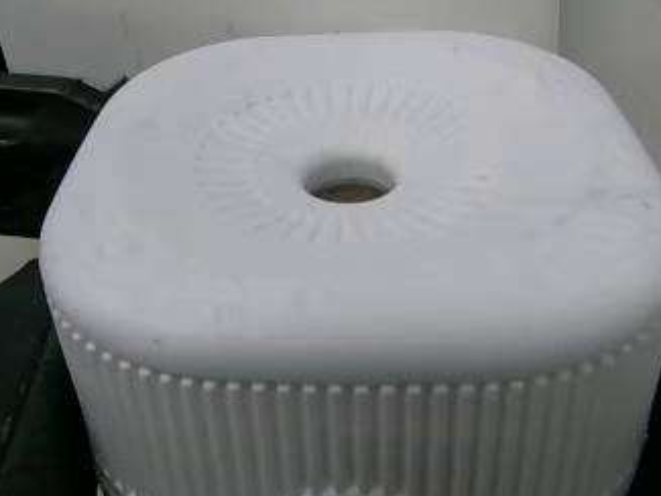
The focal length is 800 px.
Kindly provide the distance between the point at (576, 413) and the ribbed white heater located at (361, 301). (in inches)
0.8 inches.
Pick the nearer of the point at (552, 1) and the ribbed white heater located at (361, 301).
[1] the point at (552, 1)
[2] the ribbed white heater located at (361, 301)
2
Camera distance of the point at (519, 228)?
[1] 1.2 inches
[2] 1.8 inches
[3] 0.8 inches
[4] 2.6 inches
4
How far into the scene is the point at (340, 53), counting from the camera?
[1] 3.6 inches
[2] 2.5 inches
1
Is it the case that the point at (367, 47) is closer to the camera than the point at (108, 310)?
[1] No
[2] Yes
1
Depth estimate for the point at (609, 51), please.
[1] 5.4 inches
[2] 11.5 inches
1
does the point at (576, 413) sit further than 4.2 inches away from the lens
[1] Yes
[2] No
2
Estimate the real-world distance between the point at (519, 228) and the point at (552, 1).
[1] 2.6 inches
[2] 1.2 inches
1
